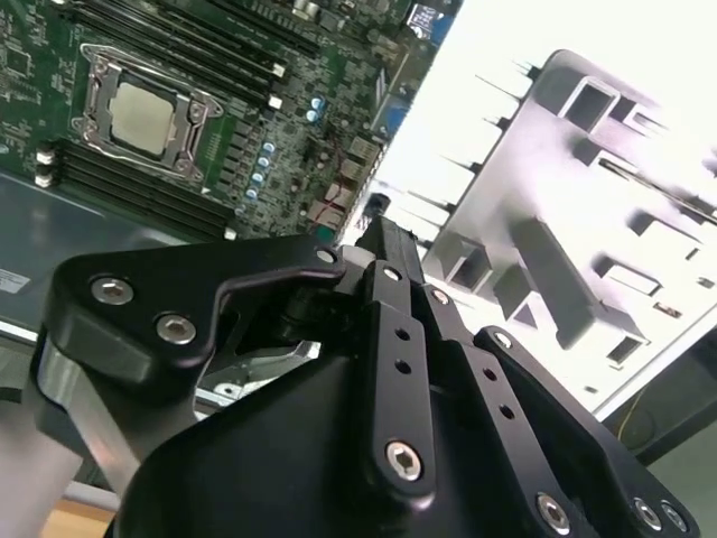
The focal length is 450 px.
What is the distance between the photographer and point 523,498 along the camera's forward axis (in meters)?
0.066

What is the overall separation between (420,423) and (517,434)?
20mm

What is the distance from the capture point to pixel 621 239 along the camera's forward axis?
14.96 inches

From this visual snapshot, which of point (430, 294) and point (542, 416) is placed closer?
point (542, 416)

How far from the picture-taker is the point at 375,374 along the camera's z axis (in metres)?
0.079

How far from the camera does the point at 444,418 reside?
88mm

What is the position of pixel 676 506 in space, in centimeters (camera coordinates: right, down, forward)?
(6.2, 4.7, 8.6)

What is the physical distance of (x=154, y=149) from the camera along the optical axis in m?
0.334

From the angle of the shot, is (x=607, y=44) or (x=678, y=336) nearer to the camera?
(x=607, y=44)

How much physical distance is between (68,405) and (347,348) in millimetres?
56

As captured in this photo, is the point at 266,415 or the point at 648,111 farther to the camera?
the point at 648,111

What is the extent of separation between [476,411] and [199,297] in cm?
5.7

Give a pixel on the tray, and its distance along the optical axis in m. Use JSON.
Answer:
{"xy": [538, 201], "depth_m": 0.366}

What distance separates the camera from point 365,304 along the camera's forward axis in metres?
0.109

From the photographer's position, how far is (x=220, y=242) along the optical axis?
0.100 m

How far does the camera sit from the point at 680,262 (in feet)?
1.278

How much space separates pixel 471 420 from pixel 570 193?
327 millimetres

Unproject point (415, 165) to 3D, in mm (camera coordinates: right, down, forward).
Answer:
(24, -42, 186)
